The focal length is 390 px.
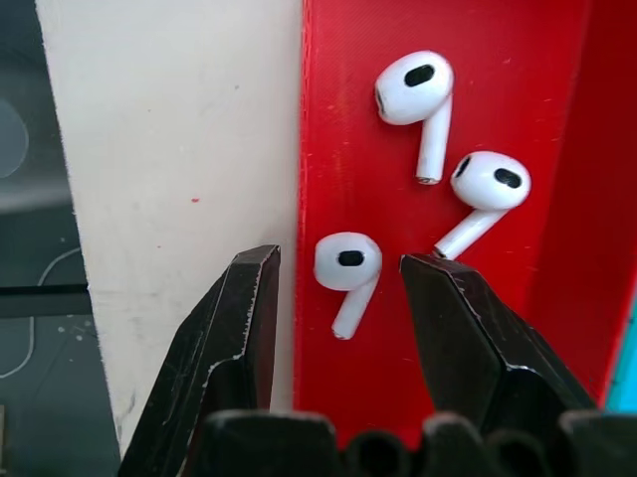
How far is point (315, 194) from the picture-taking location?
10.8 centimetres

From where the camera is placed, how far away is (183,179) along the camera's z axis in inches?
4.35

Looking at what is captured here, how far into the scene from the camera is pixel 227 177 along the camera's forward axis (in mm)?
111

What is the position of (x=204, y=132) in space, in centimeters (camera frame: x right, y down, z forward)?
(-3.0, -2.9, 10.8)

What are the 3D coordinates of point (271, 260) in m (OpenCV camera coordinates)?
(-0.011, 0.006, 0.103)

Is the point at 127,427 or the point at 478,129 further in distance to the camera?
the point at 127,427

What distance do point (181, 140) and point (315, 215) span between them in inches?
1.66

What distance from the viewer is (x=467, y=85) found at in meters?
0.104

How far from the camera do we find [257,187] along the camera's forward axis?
0.112 metres

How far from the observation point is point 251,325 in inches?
2.61

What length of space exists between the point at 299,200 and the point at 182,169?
0.035m

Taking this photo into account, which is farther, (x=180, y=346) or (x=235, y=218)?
(x=235, y=218)

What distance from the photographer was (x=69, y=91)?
0.101 m

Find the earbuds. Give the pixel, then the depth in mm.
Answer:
[348,270], 99 mm

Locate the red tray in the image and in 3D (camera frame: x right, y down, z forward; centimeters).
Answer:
[497, 118], at (5.0, -3.2, 10.6)

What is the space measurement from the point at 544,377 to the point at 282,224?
75mm

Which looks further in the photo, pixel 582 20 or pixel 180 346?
pixel 582 20

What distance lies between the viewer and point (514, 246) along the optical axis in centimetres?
11.5

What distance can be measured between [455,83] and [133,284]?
108 millimetres
